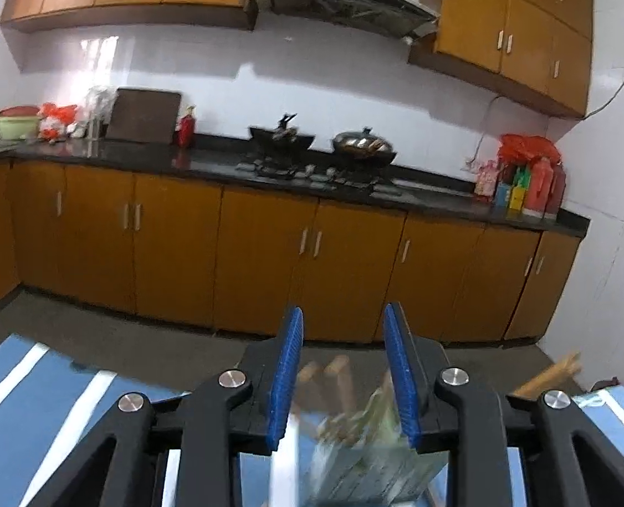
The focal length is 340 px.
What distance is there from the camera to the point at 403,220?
4.546 ft

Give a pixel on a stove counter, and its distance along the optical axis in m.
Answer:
(320, 177), 1.431 m

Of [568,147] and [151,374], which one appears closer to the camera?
[151,374]

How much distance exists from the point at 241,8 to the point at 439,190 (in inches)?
56.48

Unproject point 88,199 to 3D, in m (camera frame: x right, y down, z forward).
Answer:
(-0.962, -0.206, 1.223)

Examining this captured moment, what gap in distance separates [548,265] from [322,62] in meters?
1.67

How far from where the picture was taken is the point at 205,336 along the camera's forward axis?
150.8 cm

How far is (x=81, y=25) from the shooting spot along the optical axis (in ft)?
4.43

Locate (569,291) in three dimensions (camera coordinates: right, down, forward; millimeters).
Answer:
(1499, 256, 1589)

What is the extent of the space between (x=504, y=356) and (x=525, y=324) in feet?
0.74

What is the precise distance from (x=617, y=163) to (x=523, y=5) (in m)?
1.01

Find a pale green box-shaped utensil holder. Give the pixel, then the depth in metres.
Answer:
(373, 460), 0.253 metres

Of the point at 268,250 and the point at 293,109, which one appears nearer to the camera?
the point at 268,250

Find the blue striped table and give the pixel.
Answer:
[40,421]

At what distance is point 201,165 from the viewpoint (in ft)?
4.38

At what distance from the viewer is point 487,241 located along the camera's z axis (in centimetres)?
146.0

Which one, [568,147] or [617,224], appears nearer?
[617,224]

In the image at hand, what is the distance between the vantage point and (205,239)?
1340mm

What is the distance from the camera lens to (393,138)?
180.0cm

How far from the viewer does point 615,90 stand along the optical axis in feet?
3.90
